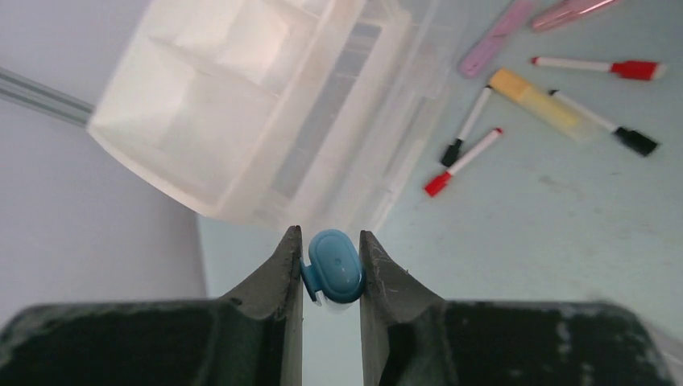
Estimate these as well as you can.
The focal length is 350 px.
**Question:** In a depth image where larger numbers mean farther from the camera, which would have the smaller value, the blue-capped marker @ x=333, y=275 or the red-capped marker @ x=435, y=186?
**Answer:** the blue-capped marker

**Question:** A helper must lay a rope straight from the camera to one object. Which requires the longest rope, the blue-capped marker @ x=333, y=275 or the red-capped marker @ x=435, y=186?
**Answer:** the red-capped marker

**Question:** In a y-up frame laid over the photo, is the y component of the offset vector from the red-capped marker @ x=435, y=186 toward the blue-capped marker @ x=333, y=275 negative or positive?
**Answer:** negative

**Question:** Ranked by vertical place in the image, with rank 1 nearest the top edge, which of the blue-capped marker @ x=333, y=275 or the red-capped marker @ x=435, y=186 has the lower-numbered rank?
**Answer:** the red-capped marker

